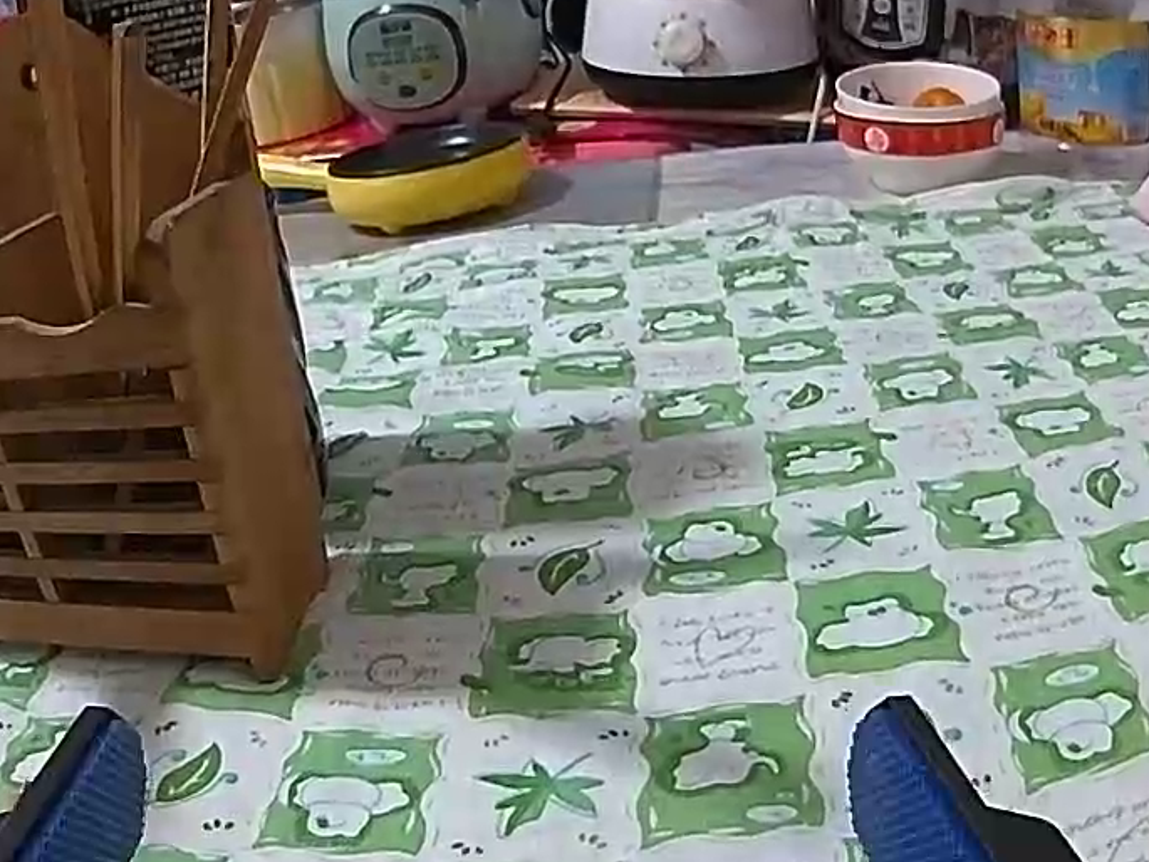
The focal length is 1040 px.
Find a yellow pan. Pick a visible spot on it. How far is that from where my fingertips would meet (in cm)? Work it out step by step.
Where the fingertips would meet: pixel (506, 726), depth: about 12.9 cm
Yellow pan: pixel (435, 173), depth: about 69.9 cm
Ahead = object depth - fingertip depth = 69.9 - 12.9 = 57.0 cm
Right of the fingertips: about -4.5 cm
Down from the fingertips: about -22.2 cm
Distance = sqrt(ahead^2 + right^2 + down^2) = sqrt(57.0^2 + (-4.5)^2 + (-22.2)^2) = 61.3 cm
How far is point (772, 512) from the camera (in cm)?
33.5
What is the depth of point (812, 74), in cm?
89.5
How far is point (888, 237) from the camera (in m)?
0.548
